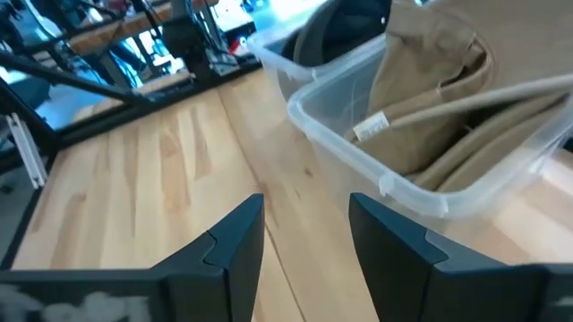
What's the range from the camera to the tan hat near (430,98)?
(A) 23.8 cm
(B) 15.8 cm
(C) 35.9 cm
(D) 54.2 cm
A
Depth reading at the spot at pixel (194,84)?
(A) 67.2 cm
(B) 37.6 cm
A
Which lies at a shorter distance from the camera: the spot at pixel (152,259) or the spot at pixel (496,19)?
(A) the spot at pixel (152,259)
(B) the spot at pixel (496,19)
B
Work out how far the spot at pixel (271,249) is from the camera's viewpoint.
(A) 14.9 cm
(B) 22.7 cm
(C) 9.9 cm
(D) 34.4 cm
D
